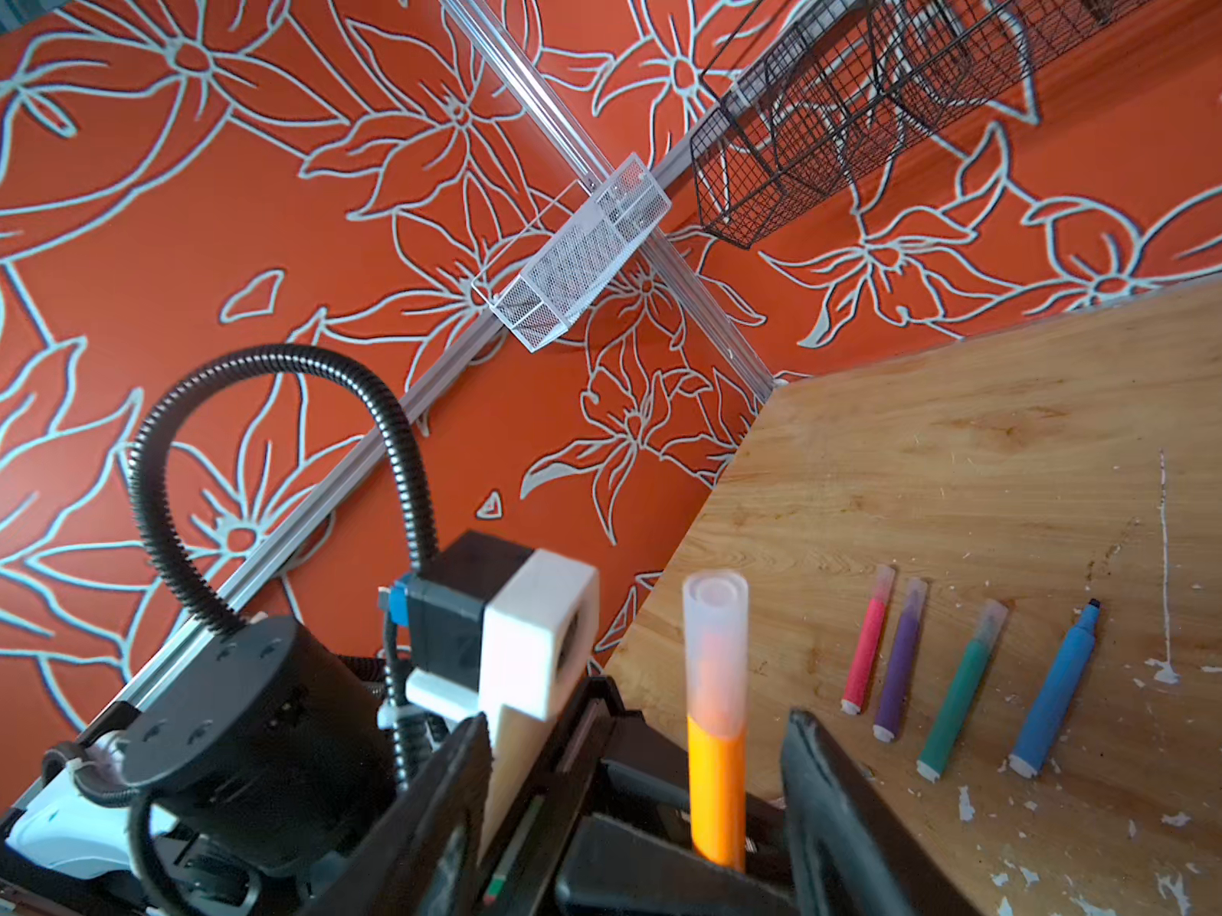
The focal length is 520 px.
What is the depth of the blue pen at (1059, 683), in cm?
33.6
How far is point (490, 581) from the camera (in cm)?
14.0
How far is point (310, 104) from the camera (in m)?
0.65
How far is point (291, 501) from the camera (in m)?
0.61
